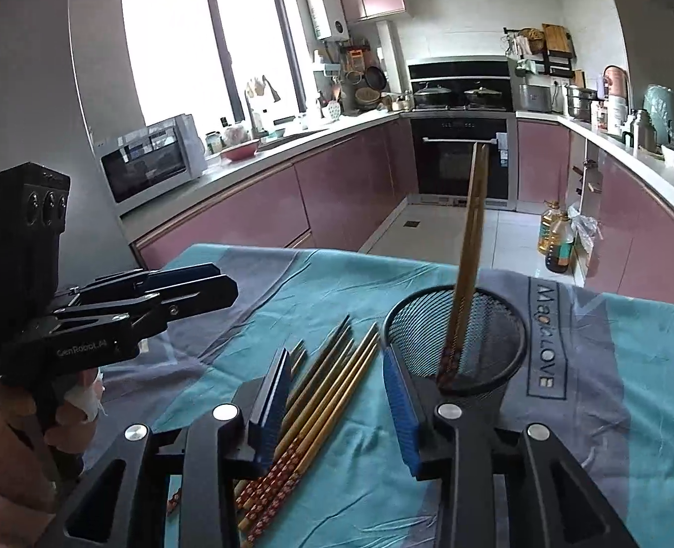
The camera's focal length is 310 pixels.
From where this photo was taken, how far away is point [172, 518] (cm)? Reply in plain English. About 13.5 cm from the camera.
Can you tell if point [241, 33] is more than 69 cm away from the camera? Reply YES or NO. YES
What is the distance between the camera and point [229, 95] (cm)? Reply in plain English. Depth: 149.5 cm.
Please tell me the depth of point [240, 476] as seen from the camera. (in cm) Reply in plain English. Estimated at 6.1 cm.
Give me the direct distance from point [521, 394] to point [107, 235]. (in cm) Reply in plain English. 72.6 cm or so.
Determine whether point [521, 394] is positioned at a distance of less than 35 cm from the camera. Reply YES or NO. YES
